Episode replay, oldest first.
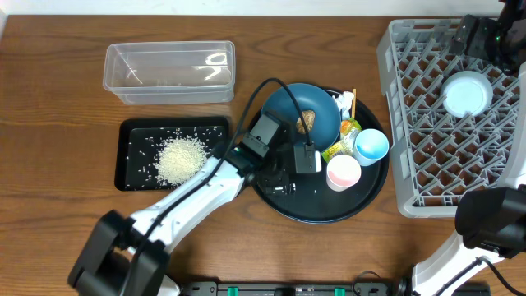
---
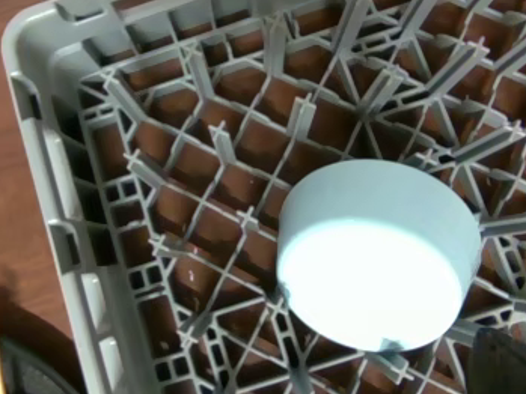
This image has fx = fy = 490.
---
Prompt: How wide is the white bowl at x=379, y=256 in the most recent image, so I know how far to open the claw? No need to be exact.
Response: About 0.10 meters.

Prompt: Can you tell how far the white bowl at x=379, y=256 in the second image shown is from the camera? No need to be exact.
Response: About 0.25 meters.

